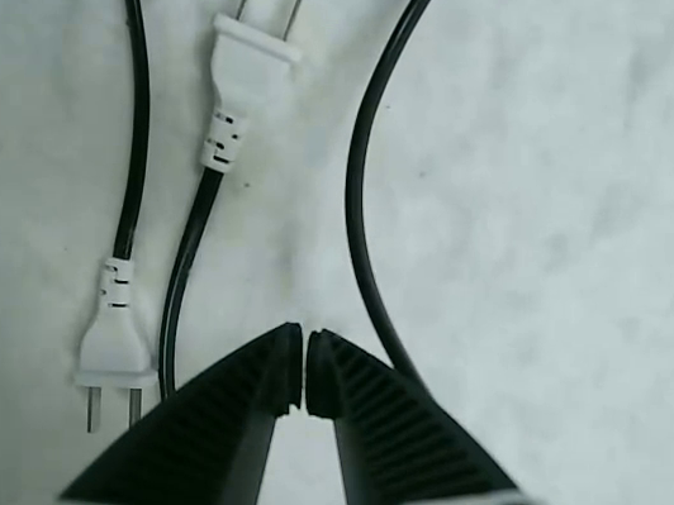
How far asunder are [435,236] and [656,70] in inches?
2.84

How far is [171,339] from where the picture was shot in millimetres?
173

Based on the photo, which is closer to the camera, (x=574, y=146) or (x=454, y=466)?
(x=454, y=466)

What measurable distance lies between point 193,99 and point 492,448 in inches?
5.45

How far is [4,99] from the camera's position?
161 mm

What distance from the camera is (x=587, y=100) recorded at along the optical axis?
0.155m

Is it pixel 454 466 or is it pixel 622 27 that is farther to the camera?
pixel 622 27

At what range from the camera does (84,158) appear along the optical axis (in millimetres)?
164

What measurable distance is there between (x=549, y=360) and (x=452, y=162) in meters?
0.067

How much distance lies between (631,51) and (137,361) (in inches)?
6.42

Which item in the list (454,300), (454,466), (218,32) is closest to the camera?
(454,466)

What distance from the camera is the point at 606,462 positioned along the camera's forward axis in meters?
0.179

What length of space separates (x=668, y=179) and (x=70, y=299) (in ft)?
0.578

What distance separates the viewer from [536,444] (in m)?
0.179

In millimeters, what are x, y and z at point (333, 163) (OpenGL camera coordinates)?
(-1, 25, -161)

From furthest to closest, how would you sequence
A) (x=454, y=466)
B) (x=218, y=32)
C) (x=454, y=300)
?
(x=454, y=300) > (x=218, y=32) > (x=454, y=466)

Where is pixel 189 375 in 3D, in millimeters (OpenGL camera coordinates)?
(-46, -38, -177)

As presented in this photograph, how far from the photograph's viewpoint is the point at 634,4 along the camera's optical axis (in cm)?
15.0

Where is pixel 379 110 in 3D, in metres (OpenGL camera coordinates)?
(0.012, 0.039, -0.158)

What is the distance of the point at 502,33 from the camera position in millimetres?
153

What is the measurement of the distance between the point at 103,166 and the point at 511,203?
0.381 feet

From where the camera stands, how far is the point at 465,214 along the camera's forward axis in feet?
0.536
